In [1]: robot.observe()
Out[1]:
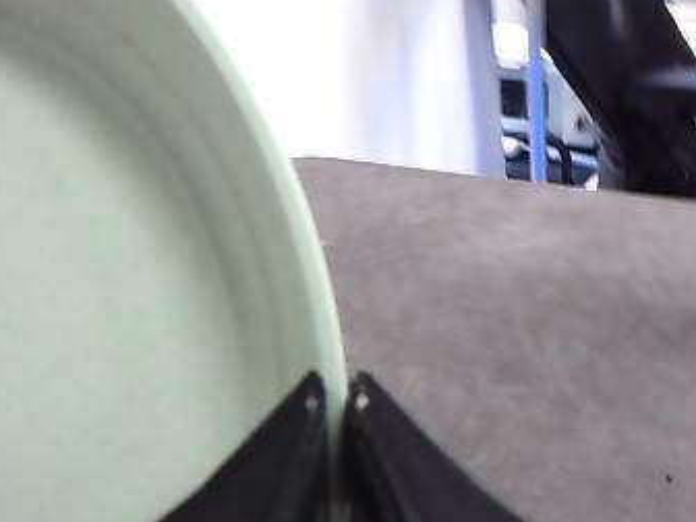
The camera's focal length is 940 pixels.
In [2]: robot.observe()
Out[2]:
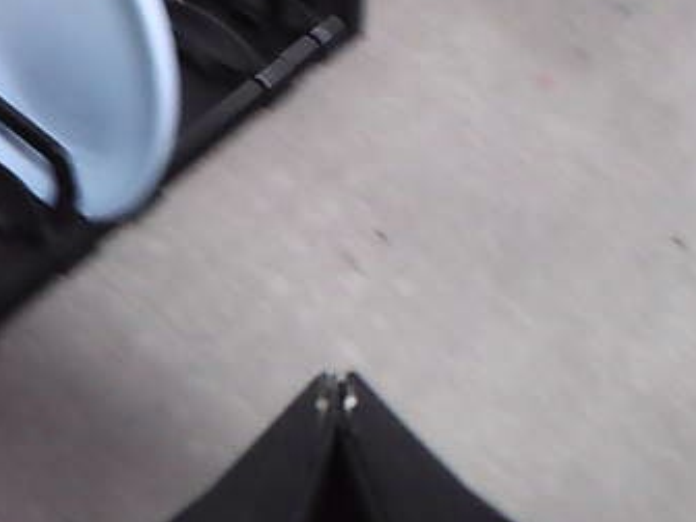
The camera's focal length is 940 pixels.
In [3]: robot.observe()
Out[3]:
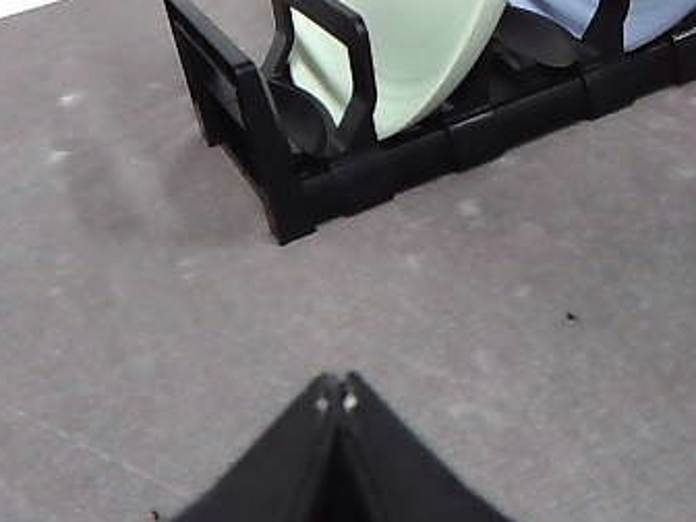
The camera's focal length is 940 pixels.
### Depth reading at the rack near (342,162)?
38.6 centimetres.

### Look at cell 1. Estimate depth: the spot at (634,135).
About 157.4 centimetres.

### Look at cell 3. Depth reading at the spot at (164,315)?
Around 35.5 centimetres.

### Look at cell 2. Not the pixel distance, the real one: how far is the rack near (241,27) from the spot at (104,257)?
roughly 17.4 centimetres

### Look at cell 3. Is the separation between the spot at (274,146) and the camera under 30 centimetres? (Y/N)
N

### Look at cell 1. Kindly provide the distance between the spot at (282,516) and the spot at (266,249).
The distance is about 6.6 centimetres.

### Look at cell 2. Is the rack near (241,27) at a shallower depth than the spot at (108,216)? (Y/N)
N

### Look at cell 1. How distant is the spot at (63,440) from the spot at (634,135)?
roughly 151.9 centimetres

